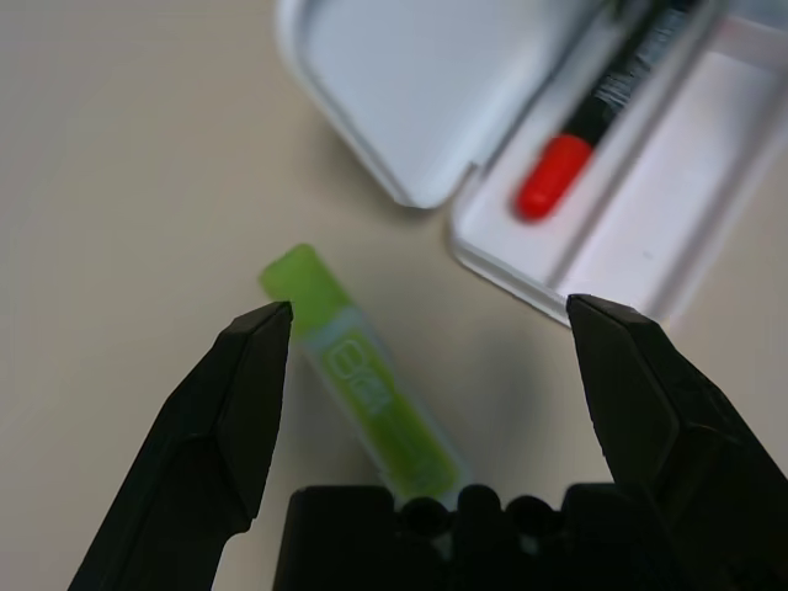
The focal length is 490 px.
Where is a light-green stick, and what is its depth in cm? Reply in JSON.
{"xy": [366, 381], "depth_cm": 16.9}
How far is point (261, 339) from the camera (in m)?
0.103
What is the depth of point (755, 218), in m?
0.181
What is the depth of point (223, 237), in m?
0.201
